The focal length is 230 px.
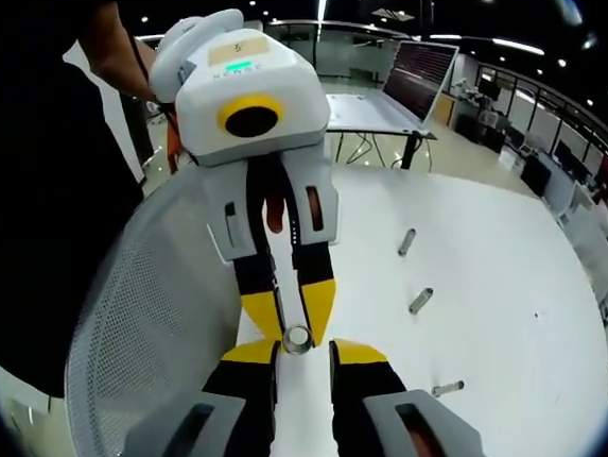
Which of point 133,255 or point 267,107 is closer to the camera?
point 267,107

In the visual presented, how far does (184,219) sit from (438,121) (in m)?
5.371

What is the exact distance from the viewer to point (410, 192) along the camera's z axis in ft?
1.695

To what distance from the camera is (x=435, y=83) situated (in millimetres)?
375

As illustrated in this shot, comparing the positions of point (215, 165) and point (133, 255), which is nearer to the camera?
point (215, 165)

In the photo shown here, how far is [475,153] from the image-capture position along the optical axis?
120.75 inches

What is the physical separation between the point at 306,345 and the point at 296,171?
0.110 meters

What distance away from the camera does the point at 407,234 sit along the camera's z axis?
0.339 m

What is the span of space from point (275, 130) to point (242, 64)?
37 millimetres

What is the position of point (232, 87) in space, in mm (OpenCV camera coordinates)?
(-26, -54, 70)

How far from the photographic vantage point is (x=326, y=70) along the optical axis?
488.6 cm

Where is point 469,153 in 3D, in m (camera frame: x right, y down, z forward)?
(2.892, -1.370, 3.004)

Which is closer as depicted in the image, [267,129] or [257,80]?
[257,80]

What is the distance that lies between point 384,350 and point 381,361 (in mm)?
220

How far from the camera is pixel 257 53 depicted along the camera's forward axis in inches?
2.72

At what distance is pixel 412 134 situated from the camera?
0.453 metres

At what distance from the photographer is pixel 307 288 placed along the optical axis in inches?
5.06

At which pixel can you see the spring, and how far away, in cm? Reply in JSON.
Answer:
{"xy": [297, 338], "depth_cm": 13.4}
